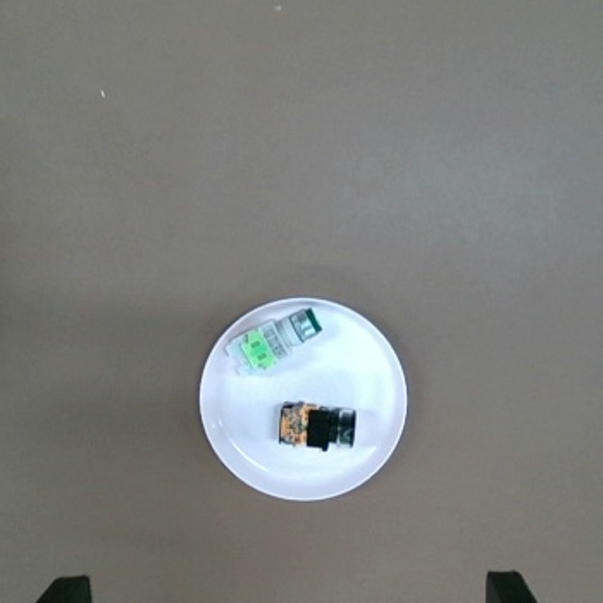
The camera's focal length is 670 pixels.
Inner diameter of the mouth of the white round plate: 17.1 centimeters
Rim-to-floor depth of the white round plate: 1.4 centimeters
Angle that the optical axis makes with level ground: 84 deg
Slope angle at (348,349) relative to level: 12 deg
